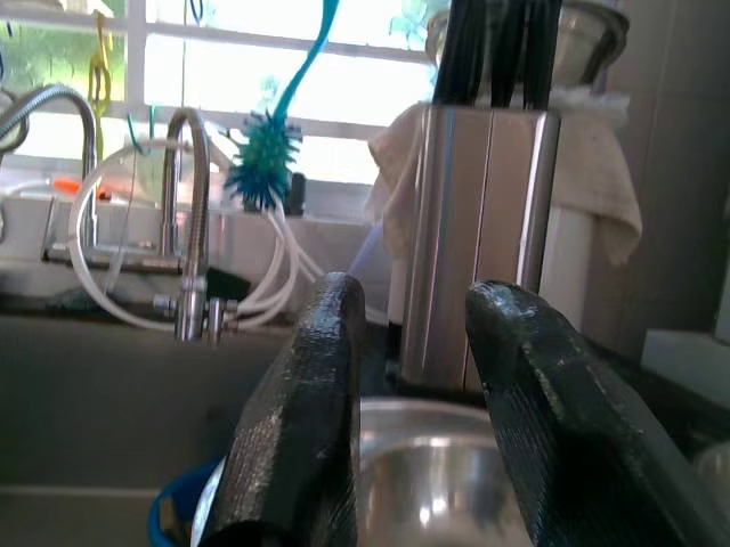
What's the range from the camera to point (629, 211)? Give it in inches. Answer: 17 in
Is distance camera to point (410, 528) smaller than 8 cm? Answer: nope
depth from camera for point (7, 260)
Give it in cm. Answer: 58 cm
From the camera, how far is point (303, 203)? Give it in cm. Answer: 61 cm
